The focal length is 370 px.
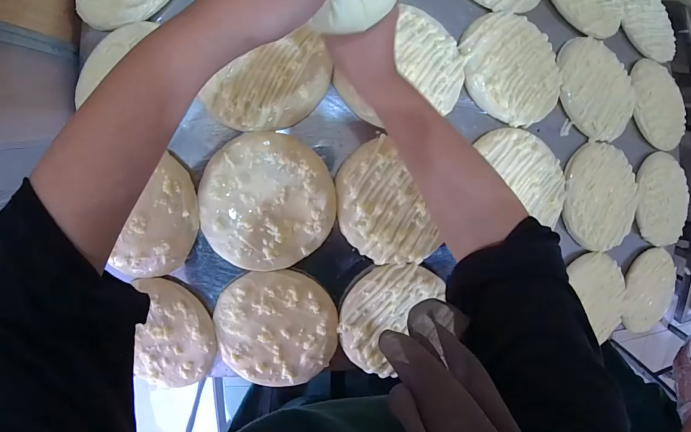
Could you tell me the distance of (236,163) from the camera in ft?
1.200

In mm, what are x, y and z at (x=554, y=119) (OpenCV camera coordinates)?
(278, -139, 423)

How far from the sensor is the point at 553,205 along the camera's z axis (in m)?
0.415

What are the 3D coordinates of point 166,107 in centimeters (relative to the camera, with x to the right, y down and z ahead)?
(-8.2, -5.4, 15.2)

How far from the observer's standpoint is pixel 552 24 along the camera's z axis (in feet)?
1.294

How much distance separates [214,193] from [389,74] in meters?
0.213

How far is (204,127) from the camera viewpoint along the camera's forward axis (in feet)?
1.243

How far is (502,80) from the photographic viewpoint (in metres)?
0.392

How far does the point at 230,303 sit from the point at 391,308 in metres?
0.186

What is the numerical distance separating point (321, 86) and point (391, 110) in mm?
117

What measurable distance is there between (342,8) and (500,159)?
0.888 feet

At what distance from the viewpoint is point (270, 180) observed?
1.230 feet

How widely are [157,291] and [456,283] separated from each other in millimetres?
321

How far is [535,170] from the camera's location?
0.408m

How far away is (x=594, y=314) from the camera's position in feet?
1.417

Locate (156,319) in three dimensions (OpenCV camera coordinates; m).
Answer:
(-0.221, 0.116, 0.374)

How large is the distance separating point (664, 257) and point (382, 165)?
0.503 metres

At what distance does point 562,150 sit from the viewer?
428mm
